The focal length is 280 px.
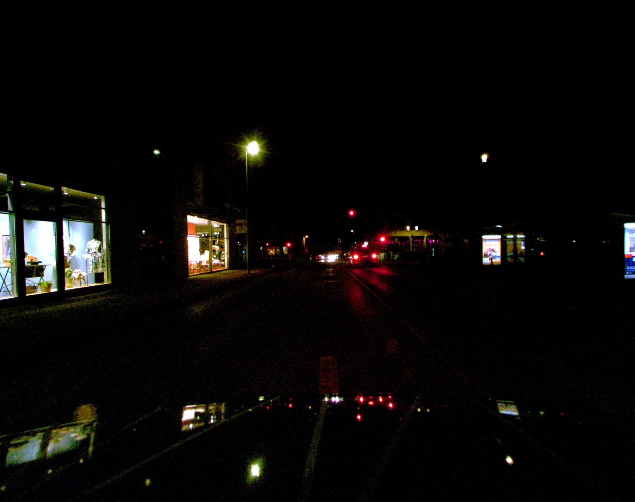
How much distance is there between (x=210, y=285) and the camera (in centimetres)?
1331

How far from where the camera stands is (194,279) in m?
15.2

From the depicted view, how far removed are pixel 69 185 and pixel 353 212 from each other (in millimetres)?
27853

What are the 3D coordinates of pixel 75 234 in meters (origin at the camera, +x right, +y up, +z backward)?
(-8.53, 0.57, -10.19)

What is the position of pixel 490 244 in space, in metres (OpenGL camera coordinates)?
(11.13, 0.38, -17.23)

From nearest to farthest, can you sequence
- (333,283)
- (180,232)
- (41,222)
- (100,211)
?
(41,222), (100,211), (333,283), (180,232)

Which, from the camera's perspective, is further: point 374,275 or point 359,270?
point 359,270

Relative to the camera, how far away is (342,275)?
17.5 meters

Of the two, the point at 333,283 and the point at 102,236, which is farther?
the point at 333,283

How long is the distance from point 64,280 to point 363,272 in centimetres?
1538

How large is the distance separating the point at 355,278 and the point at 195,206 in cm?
1041

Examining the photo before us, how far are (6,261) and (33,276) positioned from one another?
745mm

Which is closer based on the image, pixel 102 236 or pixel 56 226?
pixel 56 226

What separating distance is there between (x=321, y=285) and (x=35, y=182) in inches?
400

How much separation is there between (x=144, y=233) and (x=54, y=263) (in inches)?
215

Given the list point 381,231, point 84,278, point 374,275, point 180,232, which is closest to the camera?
point 84,278

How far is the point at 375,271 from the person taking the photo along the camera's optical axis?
2009cm

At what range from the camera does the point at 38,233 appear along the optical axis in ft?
29.4

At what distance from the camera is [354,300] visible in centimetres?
903

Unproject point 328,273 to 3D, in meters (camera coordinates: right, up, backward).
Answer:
(0.88, -1.63, -19.59)

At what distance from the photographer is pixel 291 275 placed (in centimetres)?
1886

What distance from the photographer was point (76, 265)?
10177 millimetres

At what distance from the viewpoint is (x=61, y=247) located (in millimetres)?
8882
